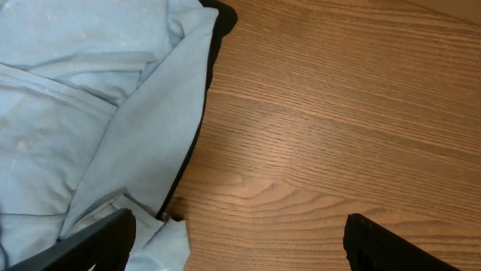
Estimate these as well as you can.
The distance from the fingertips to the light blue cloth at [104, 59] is 22.7 centimeters.
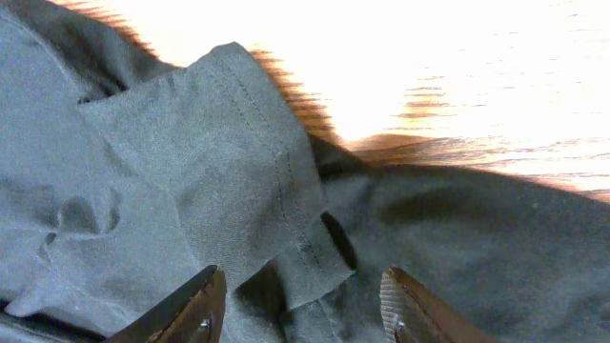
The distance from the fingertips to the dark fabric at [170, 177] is 9.8 centimeters.
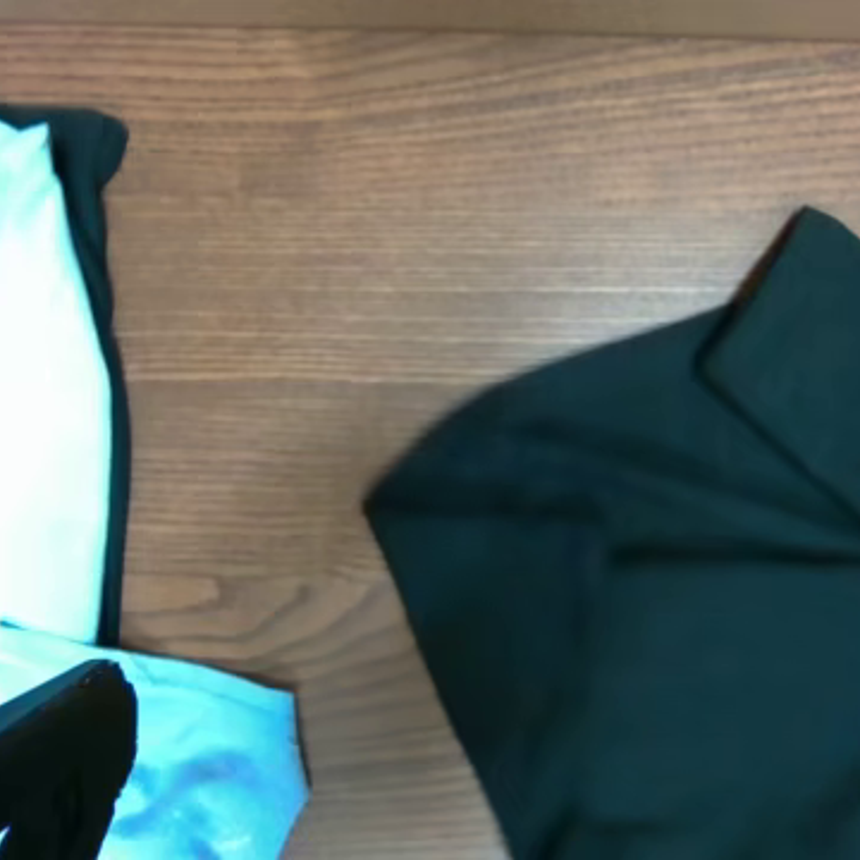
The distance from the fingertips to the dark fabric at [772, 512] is 27.1 centimeters.
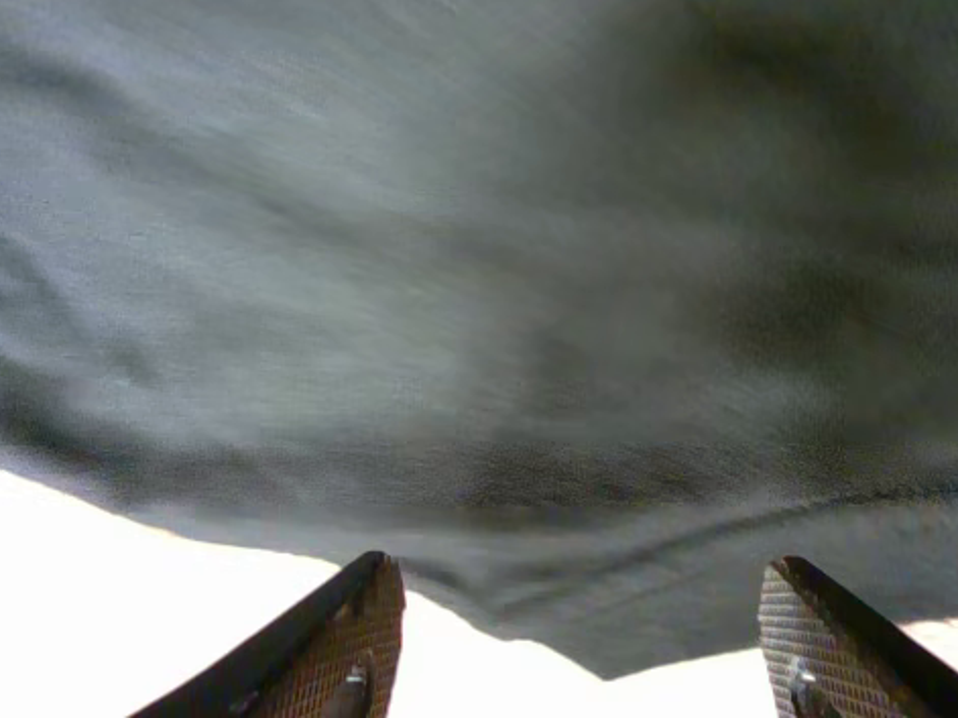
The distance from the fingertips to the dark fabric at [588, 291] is 4.8 centimeters.
